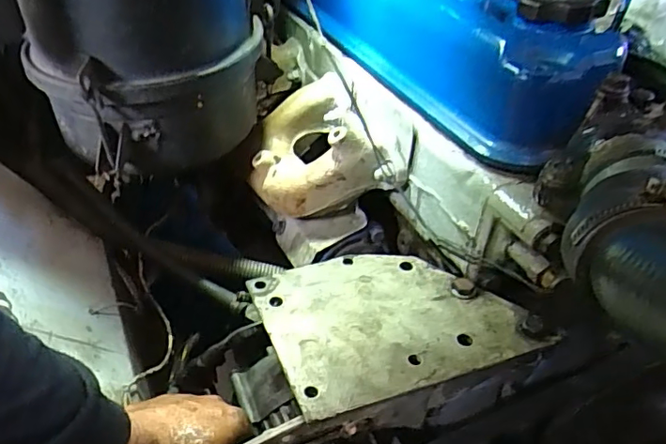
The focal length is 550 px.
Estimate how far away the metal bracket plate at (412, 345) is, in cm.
41.5
